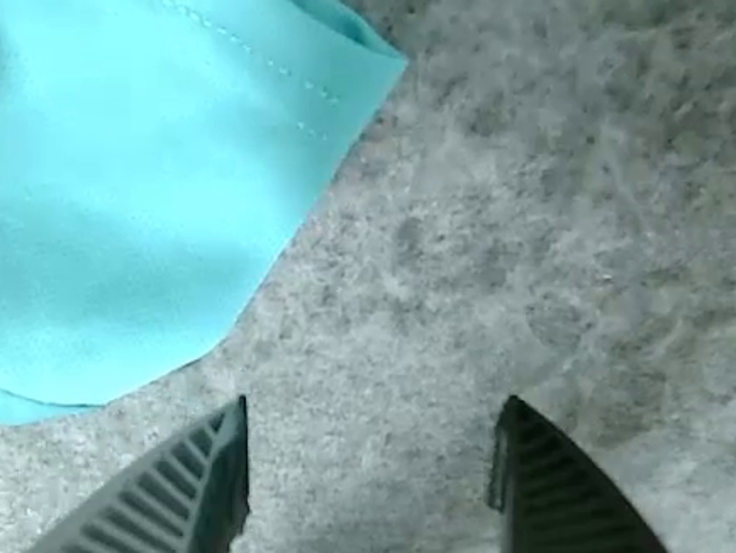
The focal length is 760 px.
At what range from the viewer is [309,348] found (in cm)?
17.6

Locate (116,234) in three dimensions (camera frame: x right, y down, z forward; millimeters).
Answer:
(-48, -8, 142)

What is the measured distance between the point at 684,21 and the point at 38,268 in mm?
125

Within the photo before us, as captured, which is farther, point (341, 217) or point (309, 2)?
point (341, 217)

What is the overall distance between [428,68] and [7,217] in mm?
81

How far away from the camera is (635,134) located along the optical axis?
15.3cm

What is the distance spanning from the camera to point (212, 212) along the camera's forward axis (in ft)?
0.470

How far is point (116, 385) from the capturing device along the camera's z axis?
0.156 metres

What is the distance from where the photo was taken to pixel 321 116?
0.440ft

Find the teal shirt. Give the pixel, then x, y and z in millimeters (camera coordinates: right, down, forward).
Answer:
[100, 173], at (-49, -19, 137)

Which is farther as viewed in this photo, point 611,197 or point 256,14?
point 611,197

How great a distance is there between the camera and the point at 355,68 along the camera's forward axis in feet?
0.425

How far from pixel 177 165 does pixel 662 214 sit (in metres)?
0.100

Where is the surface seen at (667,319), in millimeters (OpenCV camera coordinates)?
(70, 10, 184)

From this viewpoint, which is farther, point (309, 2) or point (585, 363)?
point (585, 363)

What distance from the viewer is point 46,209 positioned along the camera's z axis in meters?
0.138

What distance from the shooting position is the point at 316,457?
198 millimetres

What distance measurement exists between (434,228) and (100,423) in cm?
9.5
